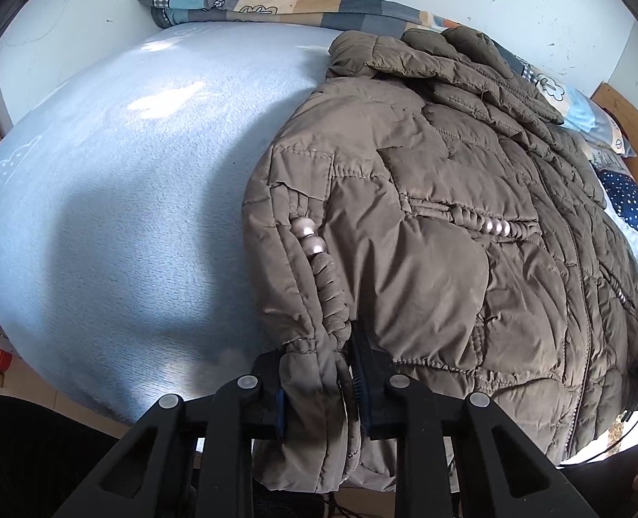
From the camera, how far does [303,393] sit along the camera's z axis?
0.263 feet

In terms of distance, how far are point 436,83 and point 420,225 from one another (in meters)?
0.195

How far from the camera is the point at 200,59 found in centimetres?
30.8

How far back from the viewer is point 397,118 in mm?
169

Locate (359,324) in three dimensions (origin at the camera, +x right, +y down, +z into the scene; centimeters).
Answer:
(1.6, 2.7, 10.6)

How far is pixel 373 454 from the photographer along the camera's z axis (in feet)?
0.282

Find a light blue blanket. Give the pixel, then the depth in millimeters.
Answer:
[133,169], 172 millimeters

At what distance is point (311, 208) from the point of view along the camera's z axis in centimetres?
12.2

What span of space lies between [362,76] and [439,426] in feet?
0.917

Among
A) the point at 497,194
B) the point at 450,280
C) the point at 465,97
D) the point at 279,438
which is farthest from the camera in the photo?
the point at 465,97

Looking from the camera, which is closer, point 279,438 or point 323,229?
point 279,438

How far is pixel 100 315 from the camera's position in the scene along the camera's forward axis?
115 mm

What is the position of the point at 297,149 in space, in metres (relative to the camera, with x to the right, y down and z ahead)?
(-0.011, -0.057, 0.130)

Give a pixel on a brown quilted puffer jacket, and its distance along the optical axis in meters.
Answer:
(434,234), 0.126 meters

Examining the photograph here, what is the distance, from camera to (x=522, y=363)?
0.322 feet

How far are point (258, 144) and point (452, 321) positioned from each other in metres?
0.183

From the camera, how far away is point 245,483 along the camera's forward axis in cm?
4.1

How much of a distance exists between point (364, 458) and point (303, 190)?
12.3 cm

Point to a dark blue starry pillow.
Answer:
(630, 199)

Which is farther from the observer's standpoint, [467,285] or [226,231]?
[226,231]
